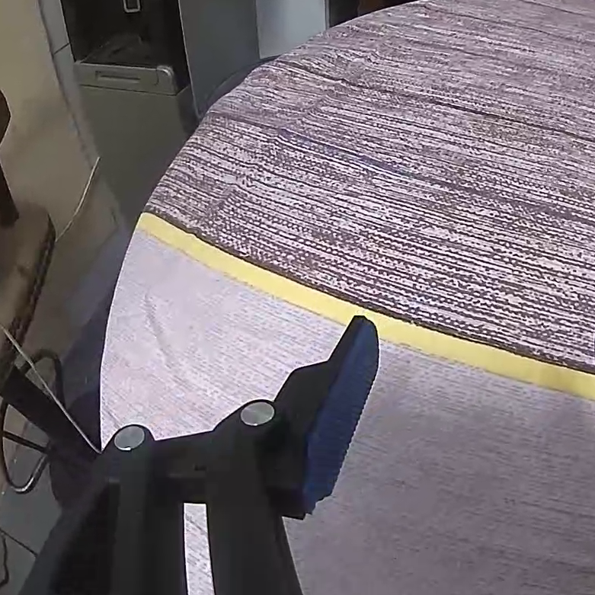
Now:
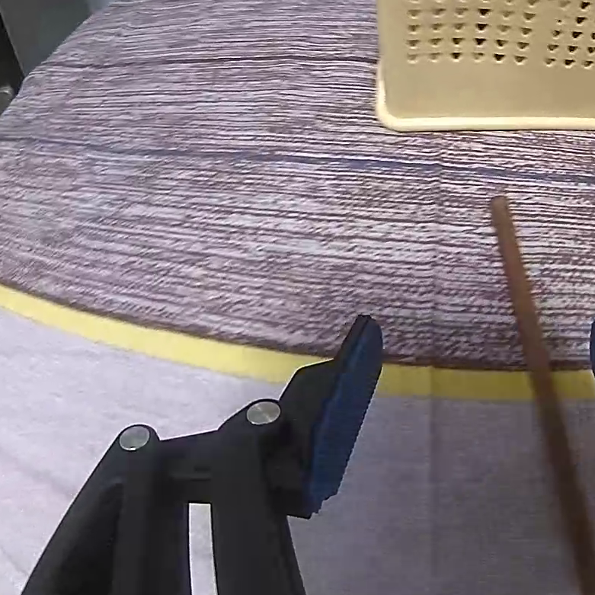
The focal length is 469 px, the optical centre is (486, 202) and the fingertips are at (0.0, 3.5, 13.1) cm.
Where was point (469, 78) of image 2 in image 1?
out of view
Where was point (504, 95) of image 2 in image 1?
out of view
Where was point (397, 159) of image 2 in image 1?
out of view
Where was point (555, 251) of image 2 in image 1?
out of view
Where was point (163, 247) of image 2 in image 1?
[474, 271]
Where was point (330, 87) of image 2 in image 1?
out of view
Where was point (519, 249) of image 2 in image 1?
out of view
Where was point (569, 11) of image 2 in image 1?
out of view
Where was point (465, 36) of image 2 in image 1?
out of view
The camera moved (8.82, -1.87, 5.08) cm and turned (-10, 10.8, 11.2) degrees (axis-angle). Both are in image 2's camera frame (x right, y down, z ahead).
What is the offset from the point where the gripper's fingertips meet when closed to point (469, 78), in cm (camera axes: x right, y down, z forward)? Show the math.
Same point in image 1: out of view, so can't triangulate
Depth by eye ≈ 19.5 cm
Right of the camera = (x − centre x) × depth / focal length = (469 − 486) × 19.5 / 469 = -0.7 cm
Down from the camera = (y − centre y) × depth / focal length = (78 − 202) × 19.5 / 469 = -5.2 cm
Offset = (right, down, depth) − fingertips = (-0.7, -5.2, 19.5) − (0.0, 3.5, 13.1) = (-0.7, -8.7, 6.4) cm
Between the fingers? no
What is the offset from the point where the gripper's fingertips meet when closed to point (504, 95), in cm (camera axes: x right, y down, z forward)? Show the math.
Same point in image 1: out of view, so can't triangulate
Depth by eye ≈ 20.6 cm
Right of the camera = (x − centre x) × depth / focal length = (504 − 486) × 20.6 / 469 = 0.8 cm
Down from the camera = (y − centre y) × depth / focal length = (95 − 202) × 20.6 / 469 = -4.7 cm
Offset = (right, down, depth) − fingertips = (0.8, -4.7, 20.6) − (0.0, 3.5, 13.1) = (0.8, -8.2, 7.5) cm
Between the fingers? no
